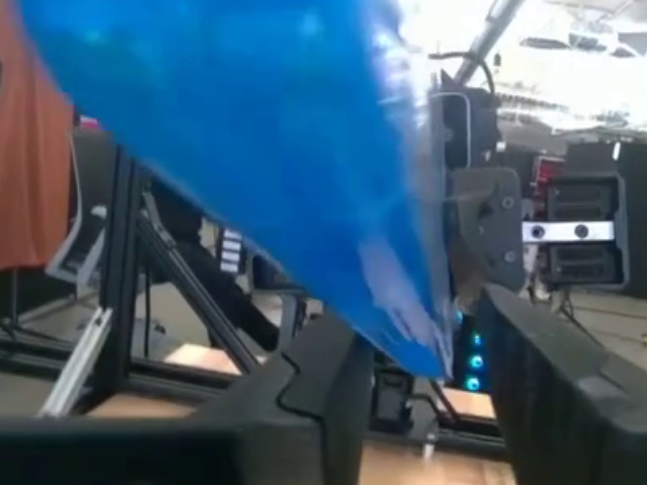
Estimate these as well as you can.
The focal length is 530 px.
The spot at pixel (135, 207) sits 627 millimetres from the camera.
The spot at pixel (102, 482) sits 37 millimetres from the camera.
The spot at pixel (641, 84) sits 4390 millimetres from the camera.
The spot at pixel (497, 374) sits 93 millimetres from the camera.
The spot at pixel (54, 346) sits 661 millimetres from the camera.
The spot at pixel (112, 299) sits 651 millimetres from the camera.
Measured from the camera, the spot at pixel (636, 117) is 4451 millimetres away.
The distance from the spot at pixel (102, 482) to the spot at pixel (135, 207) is 626 millimetres.
